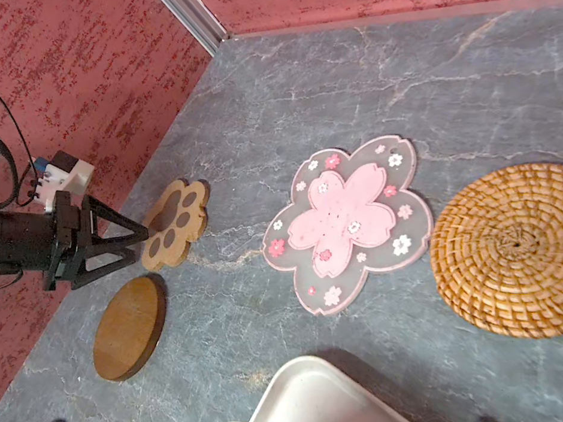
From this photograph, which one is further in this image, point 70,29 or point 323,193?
point 70,29

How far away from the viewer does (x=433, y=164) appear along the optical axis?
320 mm

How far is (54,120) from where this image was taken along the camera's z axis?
0.587m

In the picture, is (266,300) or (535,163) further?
(266,300)

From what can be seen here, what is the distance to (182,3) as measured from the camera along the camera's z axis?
0.657 metres

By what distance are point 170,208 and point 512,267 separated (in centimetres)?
38.4

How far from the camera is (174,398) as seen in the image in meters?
0.365

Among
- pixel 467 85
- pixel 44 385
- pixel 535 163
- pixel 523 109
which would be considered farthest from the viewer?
pixel 44 385

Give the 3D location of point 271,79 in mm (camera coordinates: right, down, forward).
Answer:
(-15, -157, 520)

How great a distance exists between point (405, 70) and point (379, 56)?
1.68 inches

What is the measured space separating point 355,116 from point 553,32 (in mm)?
160

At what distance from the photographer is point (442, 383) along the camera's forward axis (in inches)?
9.64

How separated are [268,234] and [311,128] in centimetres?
11.8

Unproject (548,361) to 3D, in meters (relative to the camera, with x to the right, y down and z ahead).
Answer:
(0.141, 0.075, 0.221)

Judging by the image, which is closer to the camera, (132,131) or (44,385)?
(44,385)

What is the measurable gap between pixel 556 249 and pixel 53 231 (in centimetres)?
43.3

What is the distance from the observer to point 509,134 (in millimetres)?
293

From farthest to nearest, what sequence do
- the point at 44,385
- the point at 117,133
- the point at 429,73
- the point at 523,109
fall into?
the point at 117,133 > the point at 44,385 > the point at 429,73 > the point at 523,109

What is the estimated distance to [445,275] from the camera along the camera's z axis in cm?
26.7

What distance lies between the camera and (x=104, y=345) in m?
0.450

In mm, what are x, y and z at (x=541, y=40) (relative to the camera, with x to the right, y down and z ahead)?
(194, -120, 314)

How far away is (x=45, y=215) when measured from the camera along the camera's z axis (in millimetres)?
420

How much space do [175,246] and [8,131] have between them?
0.309 m
